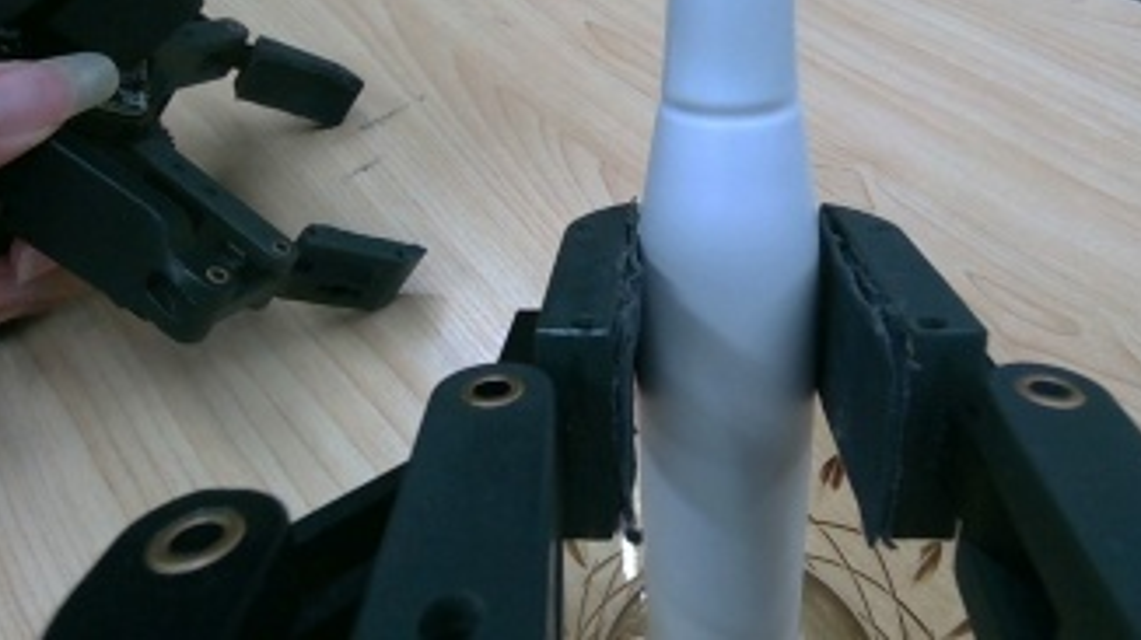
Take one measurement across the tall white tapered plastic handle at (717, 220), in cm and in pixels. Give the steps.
Physical size ≈ 2.0 cm
Endpoints: (642, 220), (813, 220)
Apparent size = 813 - 642 = 171 px
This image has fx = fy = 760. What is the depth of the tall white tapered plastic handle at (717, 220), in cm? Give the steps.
Depth = focal length · physical size / apparent size = 760 · 2.0 / 171 = 8.9 cm
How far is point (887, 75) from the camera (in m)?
0.312
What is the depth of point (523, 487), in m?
0.057
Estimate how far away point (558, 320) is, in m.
0.076
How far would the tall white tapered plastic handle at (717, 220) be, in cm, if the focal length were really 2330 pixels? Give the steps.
Depth = focal length · physical size / apparent size = 2330 · 2.0 / 171 = 27.3 cm
